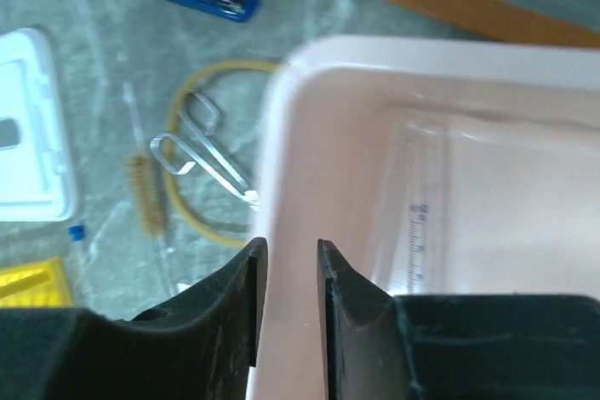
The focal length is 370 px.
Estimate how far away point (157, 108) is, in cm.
35.9
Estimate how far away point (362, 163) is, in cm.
24.9
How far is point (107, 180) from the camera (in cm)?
40.5
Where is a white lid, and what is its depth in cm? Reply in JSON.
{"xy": [5, 163], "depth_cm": 45.2}
